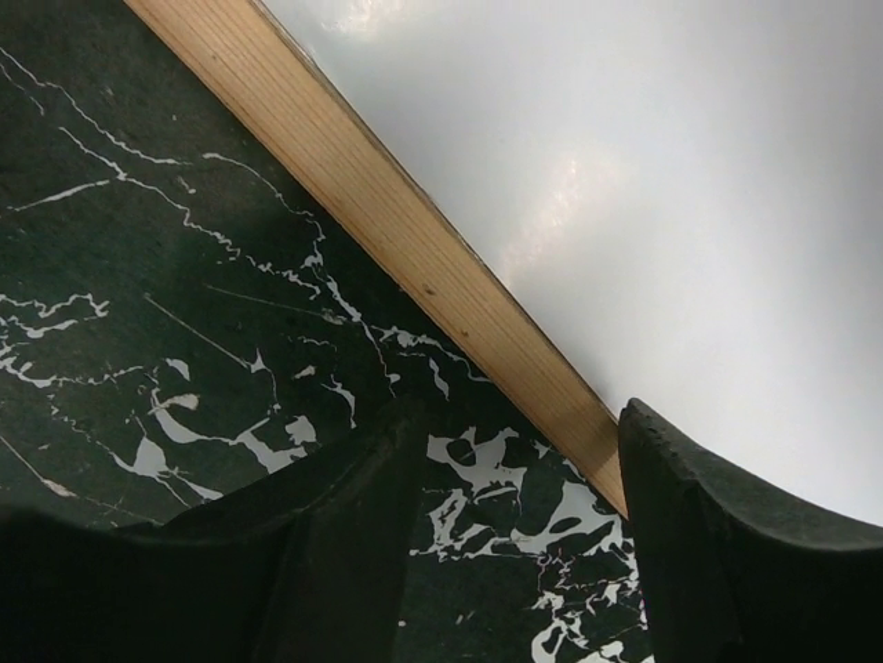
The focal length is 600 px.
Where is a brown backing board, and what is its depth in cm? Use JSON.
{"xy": [221, 35], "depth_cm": 10.1}
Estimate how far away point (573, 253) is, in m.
0.15
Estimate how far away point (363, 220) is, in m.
0.12
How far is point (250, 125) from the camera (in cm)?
10.8
